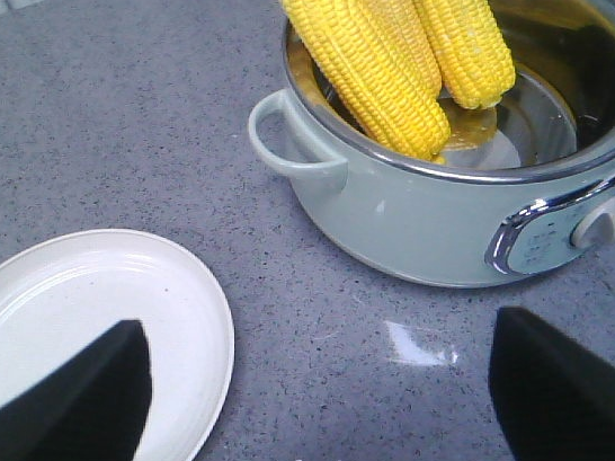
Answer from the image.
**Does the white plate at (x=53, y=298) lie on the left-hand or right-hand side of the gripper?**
left

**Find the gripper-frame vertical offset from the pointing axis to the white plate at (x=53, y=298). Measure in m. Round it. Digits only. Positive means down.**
0.13

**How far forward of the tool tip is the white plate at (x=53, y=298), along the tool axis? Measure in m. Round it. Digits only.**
0.25

